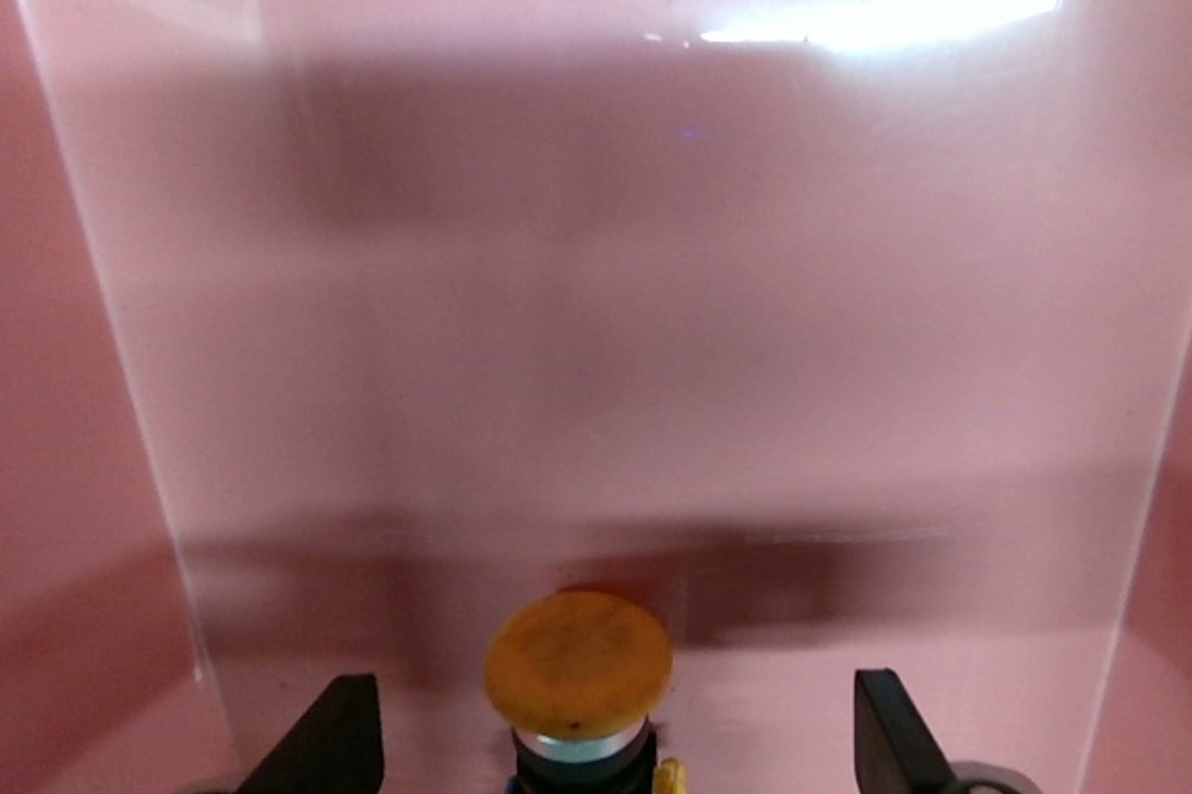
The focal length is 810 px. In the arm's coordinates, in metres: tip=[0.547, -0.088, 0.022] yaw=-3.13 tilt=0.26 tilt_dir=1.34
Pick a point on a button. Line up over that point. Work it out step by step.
Button: at (582, 692)
Going straight down, the gripper lands at: (618, 688)
Offset right in the picture ≈ -0.006 m
Offset up in the picture ≈ 0.002 m
Picture right, in the arm's axes = (cos(yaw), sin(yaw)) = (cos(-3.13), sin(-3.13)) = (-1.000, -0.012)
Picture up, in the arm's axes = (-sin(yaw), cos(yaw)) = (0.012, -1.000)
Move = offset right * picture right + offset up * picture up = -0.006 * (-1.000, -0.012) + 0.002 * (0.012, -1.000) = (0.006, -0.002) m
Goal = tip + move = (0.547, -0.088) + (0.006, -0.002) = (0.553, -0.090) m
Distance to move = sqrt(0.006^2 + (-0.002)^2) = 0.006 m
Lined up before the move (within 0.02 m)? 0.006 < 0.02, so yes
